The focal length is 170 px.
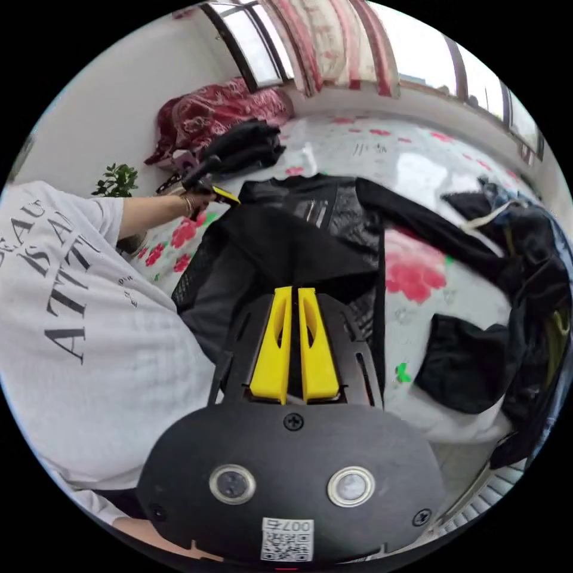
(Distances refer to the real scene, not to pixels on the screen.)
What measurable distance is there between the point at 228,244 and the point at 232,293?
17.0cm

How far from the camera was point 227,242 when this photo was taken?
482 mm

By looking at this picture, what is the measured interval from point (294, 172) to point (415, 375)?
78.0cm

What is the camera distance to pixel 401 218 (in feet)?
1.157

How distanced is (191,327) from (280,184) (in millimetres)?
567

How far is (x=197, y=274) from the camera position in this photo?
45.3 cm

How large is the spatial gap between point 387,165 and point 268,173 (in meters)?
0.517

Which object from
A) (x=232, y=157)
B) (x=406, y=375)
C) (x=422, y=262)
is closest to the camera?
(x=406, y=375)

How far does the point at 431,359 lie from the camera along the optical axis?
21.3 centimetres

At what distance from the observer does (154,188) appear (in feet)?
3.109

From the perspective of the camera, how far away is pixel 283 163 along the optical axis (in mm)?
668

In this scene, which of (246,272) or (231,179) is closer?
(246,272)

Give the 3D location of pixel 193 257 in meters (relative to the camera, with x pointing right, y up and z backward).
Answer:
(-0.304, 0.113, -0.488)

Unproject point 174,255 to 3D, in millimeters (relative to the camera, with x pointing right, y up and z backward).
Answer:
(-450, 147, -575)

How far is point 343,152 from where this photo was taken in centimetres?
60.8

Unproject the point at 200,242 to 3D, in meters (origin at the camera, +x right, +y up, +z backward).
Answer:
(-0.294, 0.172, -0.513)

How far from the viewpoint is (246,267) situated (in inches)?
16.54

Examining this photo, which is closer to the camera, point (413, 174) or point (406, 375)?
point (406, 375)

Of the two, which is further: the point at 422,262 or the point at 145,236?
the point at 145,236

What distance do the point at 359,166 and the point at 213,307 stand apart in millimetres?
723

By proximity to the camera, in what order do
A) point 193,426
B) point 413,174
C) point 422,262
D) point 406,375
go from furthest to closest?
point 413,174, point 422,262, point 406,375, point 193,426

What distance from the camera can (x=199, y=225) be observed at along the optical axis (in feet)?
1.987

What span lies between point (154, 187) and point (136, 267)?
822 mm
